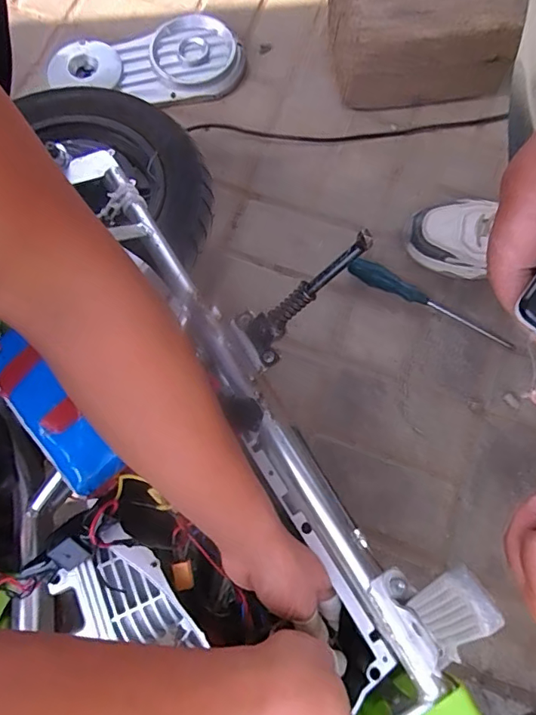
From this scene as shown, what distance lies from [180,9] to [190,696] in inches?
36.35

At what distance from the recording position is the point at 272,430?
42.6 cm

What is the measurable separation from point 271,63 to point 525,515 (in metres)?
0.748

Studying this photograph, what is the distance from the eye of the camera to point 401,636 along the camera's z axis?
1.221 feet

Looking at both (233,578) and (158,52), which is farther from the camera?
(158,52)

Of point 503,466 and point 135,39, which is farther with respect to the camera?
point 135,39

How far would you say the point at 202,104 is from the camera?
737 mm

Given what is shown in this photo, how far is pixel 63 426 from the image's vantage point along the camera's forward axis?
0.353 m

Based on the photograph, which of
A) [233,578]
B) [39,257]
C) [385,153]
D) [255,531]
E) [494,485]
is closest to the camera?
[39,257]

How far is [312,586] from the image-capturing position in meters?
0.377

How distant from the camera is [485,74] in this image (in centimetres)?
70.4

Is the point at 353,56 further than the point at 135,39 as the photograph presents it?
No

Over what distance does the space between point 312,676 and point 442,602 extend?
10.2 centimetres

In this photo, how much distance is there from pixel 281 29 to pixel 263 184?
0.924 ft

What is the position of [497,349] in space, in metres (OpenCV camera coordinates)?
(0.307, -0.011, 0.649)

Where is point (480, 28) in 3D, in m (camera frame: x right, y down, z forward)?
(0.279, -0.433, 0.636)

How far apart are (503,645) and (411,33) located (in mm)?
757

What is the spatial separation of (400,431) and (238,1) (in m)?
0.755

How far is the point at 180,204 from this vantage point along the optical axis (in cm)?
55.0

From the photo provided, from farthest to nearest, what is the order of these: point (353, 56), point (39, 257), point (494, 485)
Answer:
point (353, 56)
point (494, 485)
point (39, 257)

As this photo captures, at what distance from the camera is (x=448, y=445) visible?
0.613 m

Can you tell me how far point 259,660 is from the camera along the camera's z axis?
30.2 centimetres

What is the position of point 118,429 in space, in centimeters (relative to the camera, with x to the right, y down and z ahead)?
(-9.9, 4.8, 31.3)
